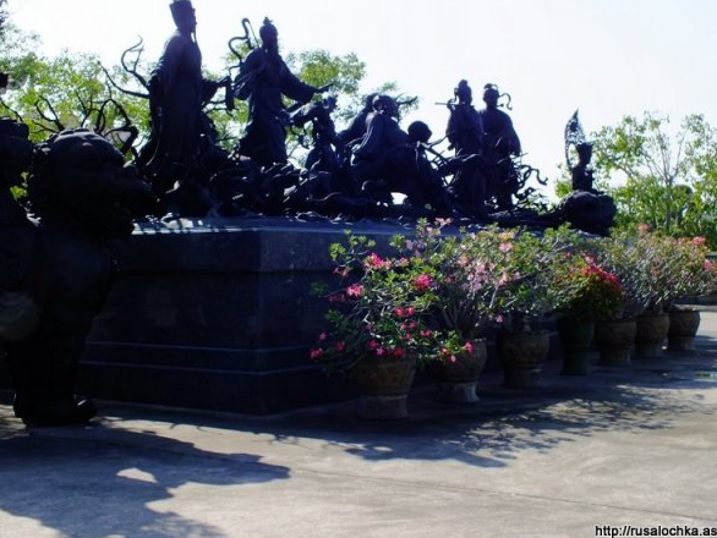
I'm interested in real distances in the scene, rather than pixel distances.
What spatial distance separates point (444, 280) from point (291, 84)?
179 inches

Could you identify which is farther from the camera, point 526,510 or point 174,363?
point 174,363

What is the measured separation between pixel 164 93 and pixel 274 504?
17.7ft

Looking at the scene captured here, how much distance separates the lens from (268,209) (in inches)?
374

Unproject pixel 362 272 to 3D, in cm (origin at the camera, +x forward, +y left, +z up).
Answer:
(881, -4, -3)

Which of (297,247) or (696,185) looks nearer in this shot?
(297,247)

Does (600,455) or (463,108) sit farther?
(463,108)

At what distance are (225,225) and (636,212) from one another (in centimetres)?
3482

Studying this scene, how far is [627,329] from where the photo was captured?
10994 millimetres

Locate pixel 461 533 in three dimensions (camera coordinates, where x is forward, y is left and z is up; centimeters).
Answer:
(415, -46, -117)

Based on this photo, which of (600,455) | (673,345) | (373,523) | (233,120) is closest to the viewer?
(373,523)

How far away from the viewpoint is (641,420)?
7.20 m

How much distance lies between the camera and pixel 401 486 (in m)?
5.13

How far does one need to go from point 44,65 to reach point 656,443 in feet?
88.7

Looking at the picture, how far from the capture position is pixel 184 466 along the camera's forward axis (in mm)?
5637

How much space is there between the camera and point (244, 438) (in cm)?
668

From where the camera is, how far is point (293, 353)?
795 centimetres

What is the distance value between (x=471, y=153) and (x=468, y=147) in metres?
0.11

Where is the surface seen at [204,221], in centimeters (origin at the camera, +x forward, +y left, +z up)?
(832, 137, 42)

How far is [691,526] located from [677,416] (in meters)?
3.26

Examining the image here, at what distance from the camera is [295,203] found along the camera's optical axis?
10.1m

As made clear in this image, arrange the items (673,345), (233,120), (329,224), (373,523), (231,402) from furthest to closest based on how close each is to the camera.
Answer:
(233,120) > (673,345) > (329,224) > (231,402) > (373,523)

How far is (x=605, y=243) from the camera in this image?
11463 millimetres
